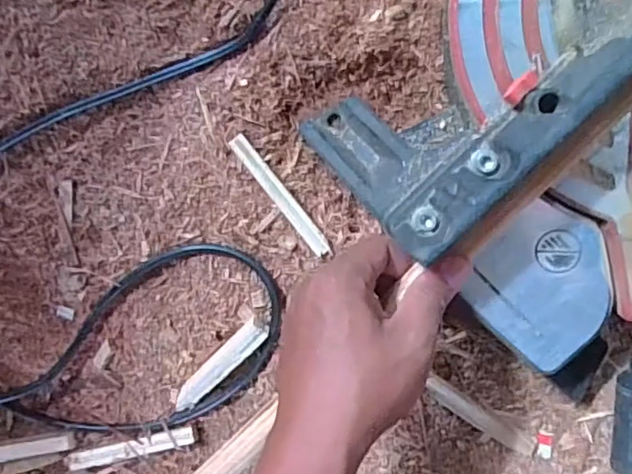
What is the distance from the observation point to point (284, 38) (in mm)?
400

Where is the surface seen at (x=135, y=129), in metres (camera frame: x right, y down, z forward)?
(-0.142, -0.085, 0.435)

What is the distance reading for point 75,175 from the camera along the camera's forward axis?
0.444 meters

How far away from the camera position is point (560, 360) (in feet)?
1.131

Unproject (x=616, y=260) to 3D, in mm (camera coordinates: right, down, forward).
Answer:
(188, 15, 344)

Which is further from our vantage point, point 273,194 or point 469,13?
point 273,194

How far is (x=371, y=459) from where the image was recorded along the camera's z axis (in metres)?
0.439

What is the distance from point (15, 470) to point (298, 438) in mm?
326

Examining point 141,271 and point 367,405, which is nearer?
point 367,405

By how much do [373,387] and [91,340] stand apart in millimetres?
278

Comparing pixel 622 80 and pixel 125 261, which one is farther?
pixel 125 261

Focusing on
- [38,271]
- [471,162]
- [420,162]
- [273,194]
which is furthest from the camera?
[38,271]

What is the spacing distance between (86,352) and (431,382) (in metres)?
0.283

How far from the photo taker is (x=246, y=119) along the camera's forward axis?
413mm

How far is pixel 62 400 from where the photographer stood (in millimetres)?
464

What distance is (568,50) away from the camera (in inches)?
12.40

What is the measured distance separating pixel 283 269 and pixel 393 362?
6.13 inches

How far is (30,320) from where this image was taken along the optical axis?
463mm

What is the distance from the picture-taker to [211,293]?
0.433 metres

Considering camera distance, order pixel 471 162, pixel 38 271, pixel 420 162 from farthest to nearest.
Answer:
pixel 38 271, pixel 420 162, pixel 471 162

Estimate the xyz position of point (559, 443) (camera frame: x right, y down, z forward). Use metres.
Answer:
(0.187, 0.158, 0.421)

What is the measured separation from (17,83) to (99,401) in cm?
26.6

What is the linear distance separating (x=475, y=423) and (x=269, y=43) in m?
0.328
